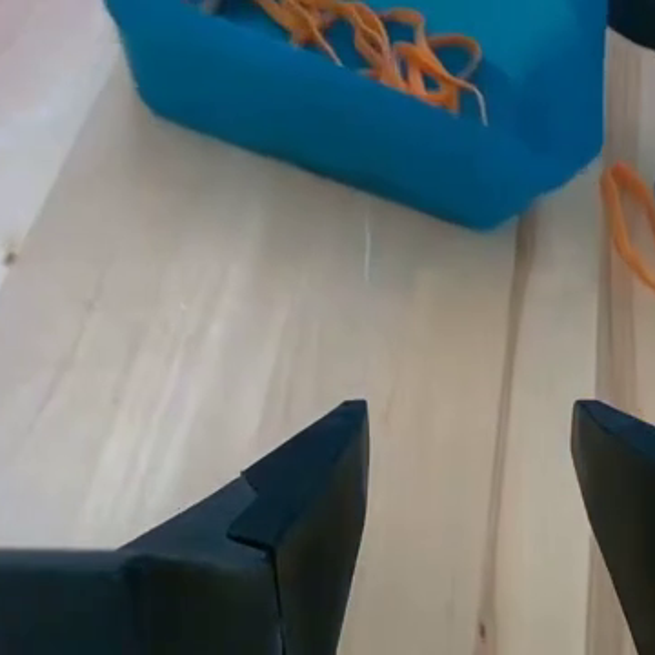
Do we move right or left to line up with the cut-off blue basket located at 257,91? left
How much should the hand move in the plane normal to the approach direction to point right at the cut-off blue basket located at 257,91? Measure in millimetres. 68 millimetres to the left, 65 millimetres up
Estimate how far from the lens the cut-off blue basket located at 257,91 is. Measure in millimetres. 209 millimetres
